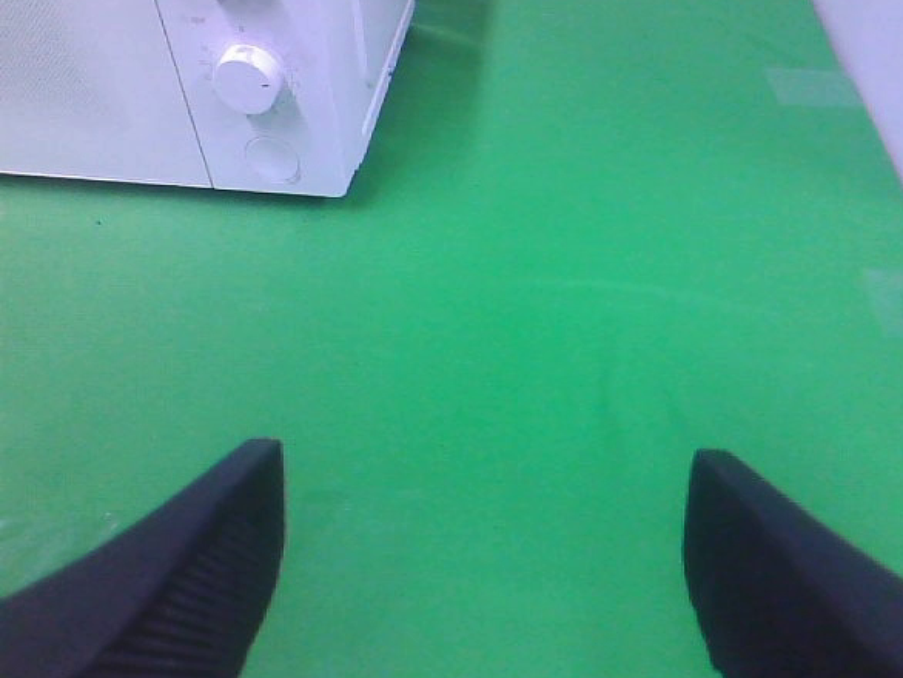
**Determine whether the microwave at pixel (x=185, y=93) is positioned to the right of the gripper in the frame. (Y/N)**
N

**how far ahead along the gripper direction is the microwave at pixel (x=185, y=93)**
Approximately 38.9 centimetres.

